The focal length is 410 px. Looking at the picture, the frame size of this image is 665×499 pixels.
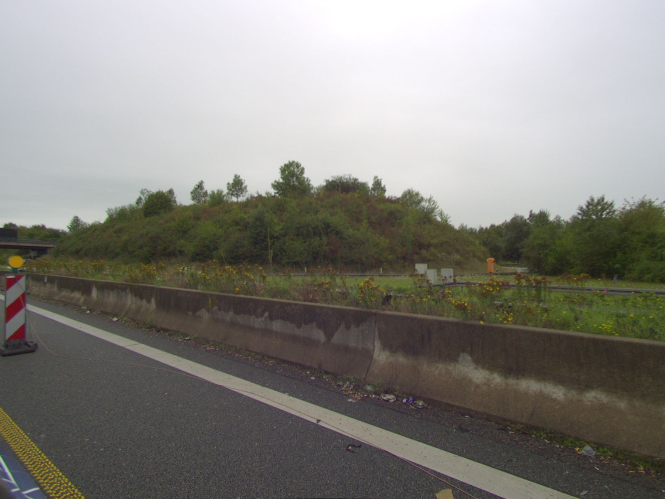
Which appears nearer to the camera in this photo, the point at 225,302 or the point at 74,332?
the point at 225,302

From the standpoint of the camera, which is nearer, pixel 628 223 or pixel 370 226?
pixel 628 223

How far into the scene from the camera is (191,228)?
71.4 meters

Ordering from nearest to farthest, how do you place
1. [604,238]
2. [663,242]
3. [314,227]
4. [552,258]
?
[663,242]
[604,238]
[552,258]
[314,227]

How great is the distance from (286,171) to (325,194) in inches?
325

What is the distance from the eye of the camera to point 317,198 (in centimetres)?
7799

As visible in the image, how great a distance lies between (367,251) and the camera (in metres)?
57.7

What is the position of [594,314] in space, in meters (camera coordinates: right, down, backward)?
(2.58, 0.62, -4.13)

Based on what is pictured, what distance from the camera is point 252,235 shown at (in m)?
56.8

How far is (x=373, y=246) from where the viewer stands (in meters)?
59.7

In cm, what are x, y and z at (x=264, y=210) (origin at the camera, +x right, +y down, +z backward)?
(-1125, -618, -6769)

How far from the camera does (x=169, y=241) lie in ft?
220

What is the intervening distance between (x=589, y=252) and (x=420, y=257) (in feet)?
95.0

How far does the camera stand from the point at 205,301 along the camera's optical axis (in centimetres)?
735

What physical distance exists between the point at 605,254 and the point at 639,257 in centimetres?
521

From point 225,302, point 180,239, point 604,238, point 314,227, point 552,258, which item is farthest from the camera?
point 180,239

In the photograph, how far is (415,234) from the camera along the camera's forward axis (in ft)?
211

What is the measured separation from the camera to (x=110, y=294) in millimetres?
10559

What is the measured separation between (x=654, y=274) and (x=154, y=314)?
35.0m

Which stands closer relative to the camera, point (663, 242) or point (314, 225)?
point (663, 242)

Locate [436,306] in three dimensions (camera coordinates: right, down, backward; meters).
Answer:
(1.34, 0.72, -5.37)

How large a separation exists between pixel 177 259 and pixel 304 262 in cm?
2269

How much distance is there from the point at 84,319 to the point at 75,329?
1439 millimetres
